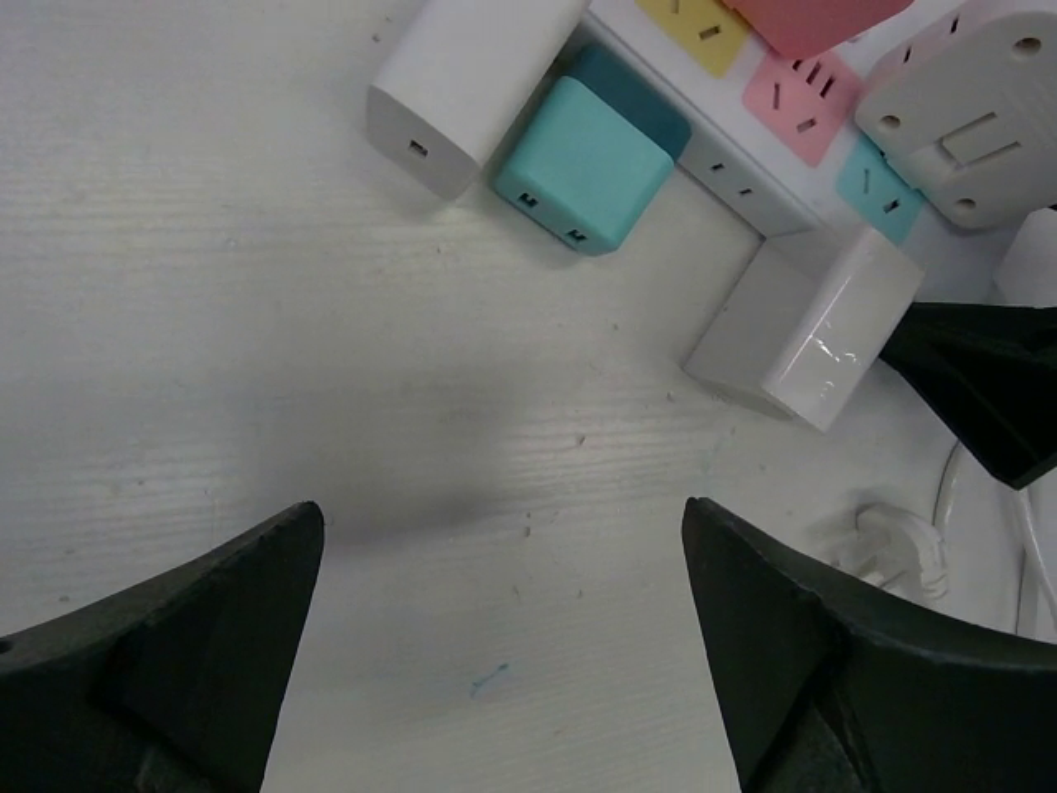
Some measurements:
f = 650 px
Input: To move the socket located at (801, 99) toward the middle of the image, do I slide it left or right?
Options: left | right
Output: left
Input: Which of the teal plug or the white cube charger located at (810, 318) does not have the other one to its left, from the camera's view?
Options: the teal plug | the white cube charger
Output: the teal plug
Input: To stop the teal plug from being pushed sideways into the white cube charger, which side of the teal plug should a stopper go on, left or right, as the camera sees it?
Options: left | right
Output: right
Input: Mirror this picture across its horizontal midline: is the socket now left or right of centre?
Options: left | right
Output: right
